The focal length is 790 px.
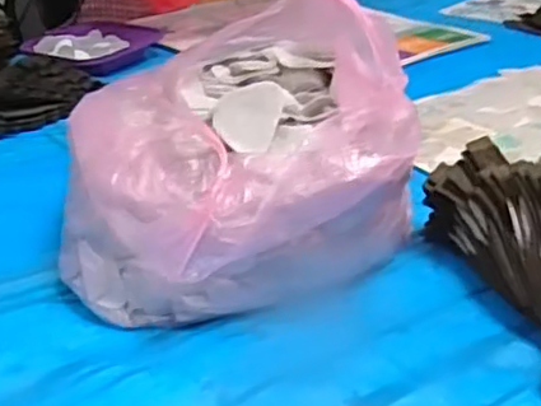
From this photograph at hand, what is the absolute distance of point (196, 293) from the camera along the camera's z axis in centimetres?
60.3

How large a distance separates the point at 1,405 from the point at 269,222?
0.227 m

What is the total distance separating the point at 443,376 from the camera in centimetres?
54.6

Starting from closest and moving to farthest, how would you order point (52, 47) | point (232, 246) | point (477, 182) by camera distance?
point (232, 246) < point (477, 182) < point (52, 47)

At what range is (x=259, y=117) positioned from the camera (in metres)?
0.604

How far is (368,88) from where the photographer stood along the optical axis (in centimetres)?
63.3

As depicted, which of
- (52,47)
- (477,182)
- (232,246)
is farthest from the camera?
(52,47)

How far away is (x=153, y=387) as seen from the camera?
0.548 metres

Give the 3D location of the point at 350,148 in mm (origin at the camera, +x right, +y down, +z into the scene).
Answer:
(54, -37, 552)

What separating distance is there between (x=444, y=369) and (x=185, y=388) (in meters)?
0.179

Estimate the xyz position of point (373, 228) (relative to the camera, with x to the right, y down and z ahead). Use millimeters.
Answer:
(79, 20, 621)

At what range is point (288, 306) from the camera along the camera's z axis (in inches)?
24.84

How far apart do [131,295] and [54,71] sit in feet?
1.819

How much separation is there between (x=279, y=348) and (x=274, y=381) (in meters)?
0.035

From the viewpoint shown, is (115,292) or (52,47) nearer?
(115,292)

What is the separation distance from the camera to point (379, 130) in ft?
1.910

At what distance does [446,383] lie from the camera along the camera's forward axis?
1.775ft

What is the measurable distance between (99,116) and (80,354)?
0.185m

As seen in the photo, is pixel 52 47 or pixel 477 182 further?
pixel 52 47

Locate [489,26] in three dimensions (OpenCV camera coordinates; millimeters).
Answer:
(360, -293, 1355)

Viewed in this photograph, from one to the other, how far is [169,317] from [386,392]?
17.7 cm

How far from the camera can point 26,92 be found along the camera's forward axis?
103.5 centimetres
